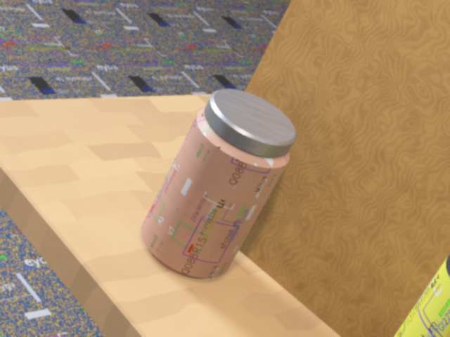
point (93, 310)–the jar seen at (218, 184) distance: 0.128 m.
point (385, 316)–point (113, 273) distance: 0.209 m.
point (176, 130)–point (424, 243) distance: 0.306 m.
point (209, 184)–point (336, 21) distance: 0.154 m.
larger camera distance point (336, 21) or point (176, 130): Point (176, 130).
distance camera to the jar seen at (218, 184): 0.815 m.
sensor-to-point (93, 310) distance: 0.816 m.
